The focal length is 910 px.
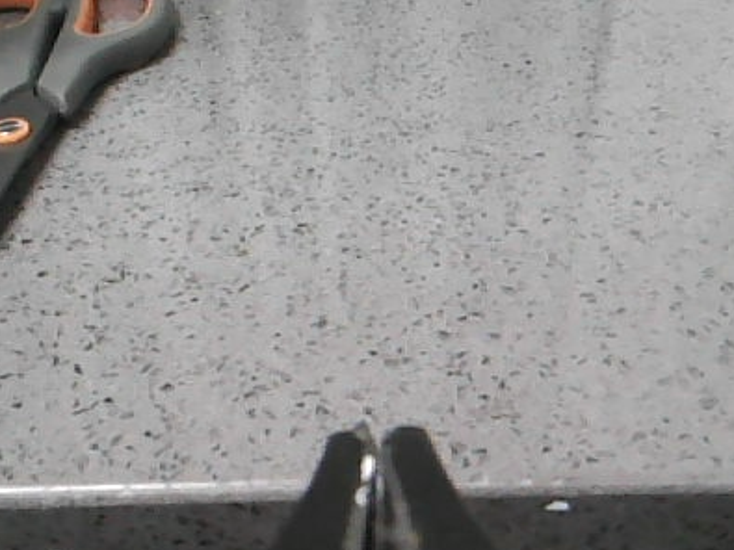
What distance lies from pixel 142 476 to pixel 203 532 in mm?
15

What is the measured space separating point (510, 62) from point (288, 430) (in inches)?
6.57

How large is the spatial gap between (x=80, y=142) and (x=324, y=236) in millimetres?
83

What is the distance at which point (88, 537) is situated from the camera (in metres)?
0.168

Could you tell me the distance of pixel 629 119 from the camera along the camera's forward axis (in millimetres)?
265

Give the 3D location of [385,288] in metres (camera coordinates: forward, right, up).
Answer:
(0.207, 0.004, -0.003)

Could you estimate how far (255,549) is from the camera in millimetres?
170

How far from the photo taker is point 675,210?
0.752 feet

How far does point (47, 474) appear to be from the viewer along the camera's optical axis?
169 mm

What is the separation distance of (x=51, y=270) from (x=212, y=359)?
0.168ft

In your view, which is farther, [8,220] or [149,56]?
[149,56]

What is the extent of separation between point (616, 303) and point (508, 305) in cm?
2.4

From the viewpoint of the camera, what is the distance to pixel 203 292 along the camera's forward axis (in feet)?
0.681

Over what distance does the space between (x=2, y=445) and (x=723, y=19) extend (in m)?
0.269

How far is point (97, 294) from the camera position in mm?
207

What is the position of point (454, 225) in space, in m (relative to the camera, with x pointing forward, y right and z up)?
(0.226, 0.022, 0.012)

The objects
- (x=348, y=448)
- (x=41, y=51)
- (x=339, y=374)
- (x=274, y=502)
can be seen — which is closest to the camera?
(x=348, y=448)

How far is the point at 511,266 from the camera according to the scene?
0.699ft

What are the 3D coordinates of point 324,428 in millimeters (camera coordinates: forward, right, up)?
(176, -8, -29)

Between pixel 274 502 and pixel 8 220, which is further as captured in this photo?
pixel 8 220

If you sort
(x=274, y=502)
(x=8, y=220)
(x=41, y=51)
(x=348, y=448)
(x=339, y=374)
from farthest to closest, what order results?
(x=41, y=51) → (x=8, y=220) → (x=339, y=374) → (x=274, y=502) → (x=348, y=448)

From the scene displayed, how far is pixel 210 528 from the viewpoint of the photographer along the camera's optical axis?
6.55 inches

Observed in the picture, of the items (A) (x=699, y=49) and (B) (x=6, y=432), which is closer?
(B) (x=6, y=432)
